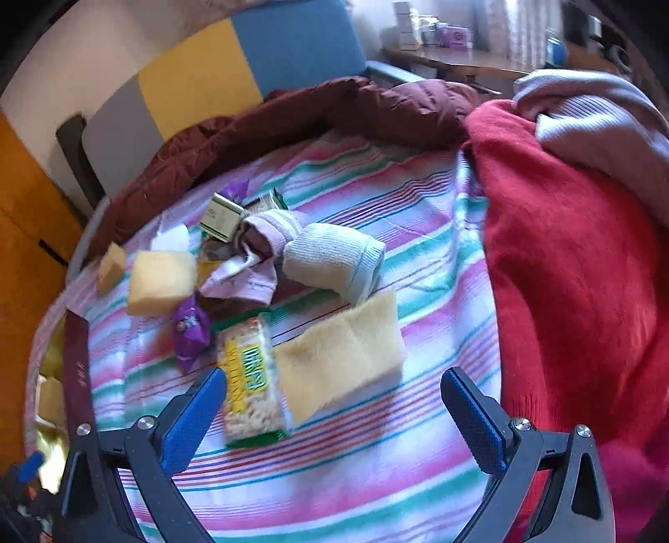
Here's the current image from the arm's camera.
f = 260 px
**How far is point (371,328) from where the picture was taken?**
approx. 134 millimetres

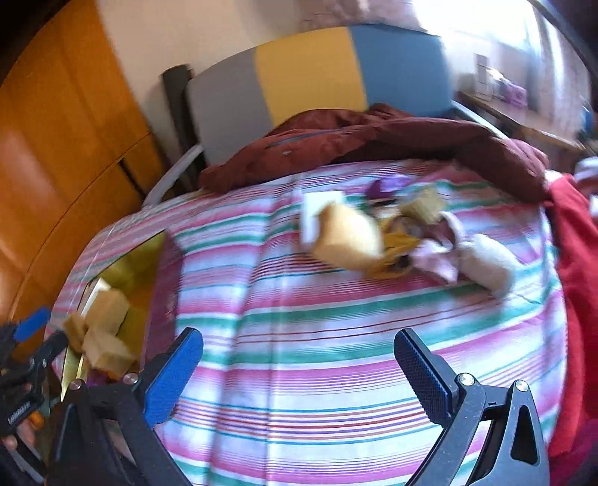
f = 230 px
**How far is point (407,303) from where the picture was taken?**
approx. 210 millimetres

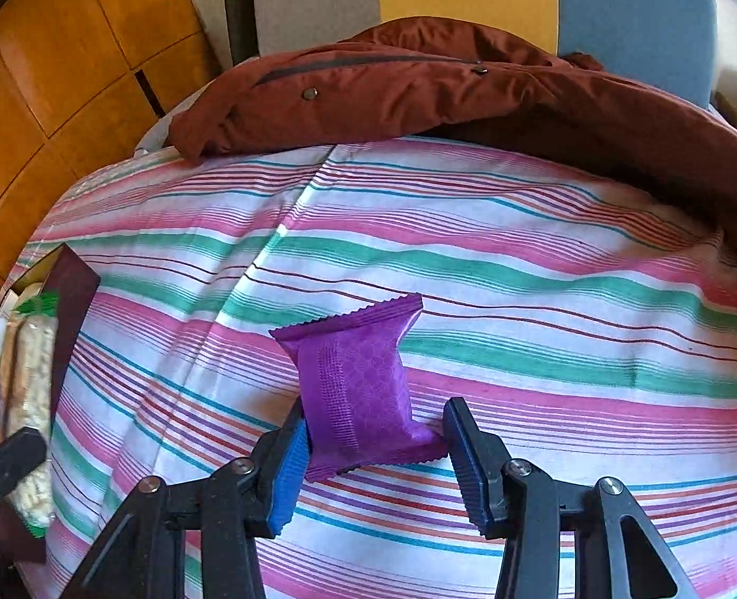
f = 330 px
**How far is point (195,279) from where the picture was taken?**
approx. 196 millimetres

